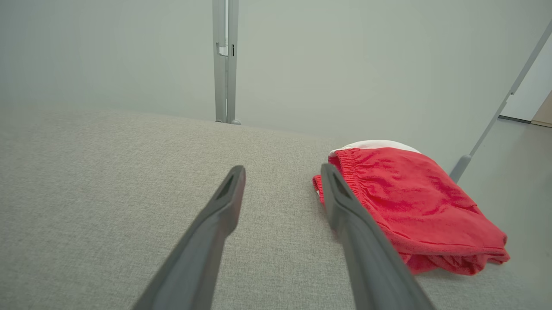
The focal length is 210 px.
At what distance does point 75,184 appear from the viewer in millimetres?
252

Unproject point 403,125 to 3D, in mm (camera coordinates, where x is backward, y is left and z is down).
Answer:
(-786, -477, -108)

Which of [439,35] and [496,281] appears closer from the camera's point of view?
[496,281]

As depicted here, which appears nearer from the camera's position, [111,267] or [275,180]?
[111,267]

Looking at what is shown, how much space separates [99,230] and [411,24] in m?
0.868

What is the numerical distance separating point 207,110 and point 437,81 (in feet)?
2.659

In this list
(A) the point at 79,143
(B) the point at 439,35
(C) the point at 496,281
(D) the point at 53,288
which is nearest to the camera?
(D) the point at 53,288

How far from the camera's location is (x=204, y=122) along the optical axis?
0.468m

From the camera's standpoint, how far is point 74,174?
0.267 metres

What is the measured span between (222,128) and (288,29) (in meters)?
0.425

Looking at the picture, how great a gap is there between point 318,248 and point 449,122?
83.6 cm

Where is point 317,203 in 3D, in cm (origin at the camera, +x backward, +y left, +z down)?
(-28.0, -5.5, 6.4)

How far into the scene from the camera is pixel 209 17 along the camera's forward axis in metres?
0.642

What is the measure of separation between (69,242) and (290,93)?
26.91 inches

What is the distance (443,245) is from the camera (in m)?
0.190

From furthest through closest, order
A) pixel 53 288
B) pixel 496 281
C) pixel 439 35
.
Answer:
pixel 439 35
pixel 496 281
pixel 53 288

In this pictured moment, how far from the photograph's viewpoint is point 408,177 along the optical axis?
25.6cm

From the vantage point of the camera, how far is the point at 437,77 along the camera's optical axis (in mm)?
699

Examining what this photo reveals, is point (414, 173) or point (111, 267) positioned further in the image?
point (414, 173)

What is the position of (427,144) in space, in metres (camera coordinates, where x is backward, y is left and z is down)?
(-0.818, -0.590, -0.038)

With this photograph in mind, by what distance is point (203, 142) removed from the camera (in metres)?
0.376

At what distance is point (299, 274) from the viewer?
20.2 centimetres

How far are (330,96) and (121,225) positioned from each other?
2.293 feet
